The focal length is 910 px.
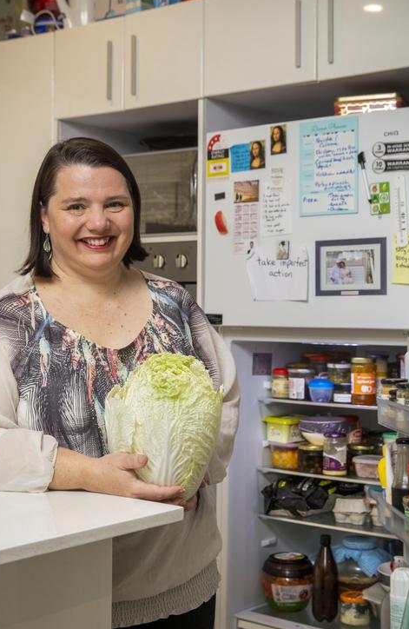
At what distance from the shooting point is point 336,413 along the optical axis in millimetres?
3589

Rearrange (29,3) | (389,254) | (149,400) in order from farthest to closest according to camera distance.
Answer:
1. (29,3)
2. (389,254)
3. (149,400)

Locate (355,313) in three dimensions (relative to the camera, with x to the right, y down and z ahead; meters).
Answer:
(0.49, 0.00, 2.97)

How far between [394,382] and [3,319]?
1.06 metres

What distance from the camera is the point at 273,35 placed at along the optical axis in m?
3.14

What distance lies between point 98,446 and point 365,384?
155 centimetres

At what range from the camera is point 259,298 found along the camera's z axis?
126 inches

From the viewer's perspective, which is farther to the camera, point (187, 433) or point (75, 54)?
point (75, 54)

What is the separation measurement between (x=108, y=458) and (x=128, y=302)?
0.45m

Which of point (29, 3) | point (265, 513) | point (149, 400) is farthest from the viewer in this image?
point (29, 3)

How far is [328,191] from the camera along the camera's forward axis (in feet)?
9.98

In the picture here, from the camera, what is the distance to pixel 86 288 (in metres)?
1.96

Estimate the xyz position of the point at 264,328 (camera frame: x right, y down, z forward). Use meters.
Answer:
(0.21, 0.05, 3.27)

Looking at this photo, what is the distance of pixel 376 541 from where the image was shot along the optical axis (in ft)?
10.9

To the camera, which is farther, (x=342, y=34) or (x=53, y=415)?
(x=342, y=34)

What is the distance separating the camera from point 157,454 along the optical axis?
5.41ft

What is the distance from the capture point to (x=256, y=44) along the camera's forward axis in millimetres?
3191

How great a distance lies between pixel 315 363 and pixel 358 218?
689 millimetres

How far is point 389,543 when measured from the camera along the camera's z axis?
331 centimetres

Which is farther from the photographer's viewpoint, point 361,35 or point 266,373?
point 266,373

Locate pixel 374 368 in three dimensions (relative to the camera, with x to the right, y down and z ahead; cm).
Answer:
(60, 19, 320)

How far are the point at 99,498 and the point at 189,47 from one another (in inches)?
86.1

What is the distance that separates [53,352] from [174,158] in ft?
6.03
